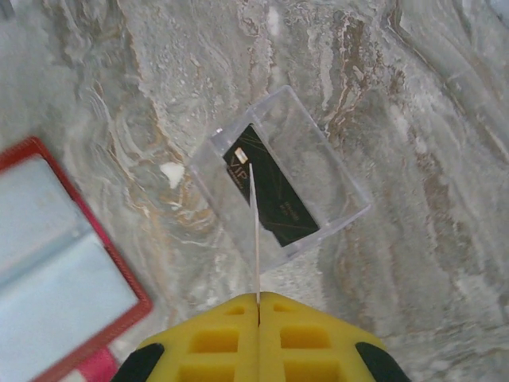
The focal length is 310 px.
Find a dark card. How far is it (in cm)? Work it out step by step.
Pixel: (283, 214)
Edge pixels: (235, 142), (299, 239)
Size in pixels = sqrt((299 - 235)^2 + (239 - 142)^2) = 116 px
True size ≈ 8.4 cm
Distance = focal length * true size / size in pixels = 310 * 8.4 / 116 = 22.4 cm
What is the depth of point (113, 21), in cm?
27.1
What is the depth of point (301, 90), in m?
0.29
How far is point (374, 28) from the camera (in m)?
0.32
